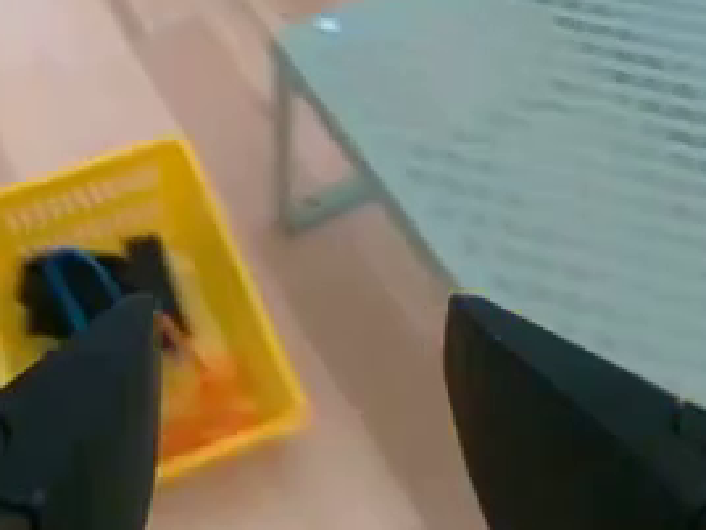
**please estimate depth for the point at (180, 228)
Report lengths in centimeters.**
43.3 centimeters

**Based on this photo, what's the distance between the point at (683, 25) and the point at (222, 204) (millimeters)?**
234 millimeters

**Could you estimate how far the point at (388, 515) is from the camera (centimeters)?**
39.3 centimeters

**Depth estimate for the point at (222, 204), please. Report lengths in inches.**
17.9 inches

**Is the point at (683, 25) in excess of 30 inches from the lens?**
Nope

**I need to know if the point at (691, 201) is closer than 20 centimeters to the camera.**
Nope

